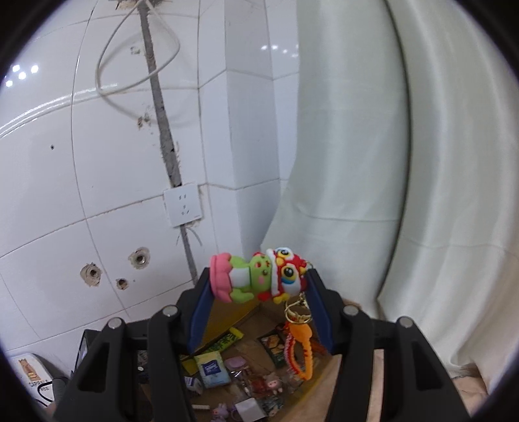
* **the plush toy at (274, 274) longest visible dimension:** 0.055 metres
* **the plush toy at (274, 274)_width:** 0.028 metres
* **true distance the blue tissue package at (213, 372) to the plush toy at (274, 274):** 0.332 metres
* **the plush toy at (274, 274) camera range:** 0.104 metres
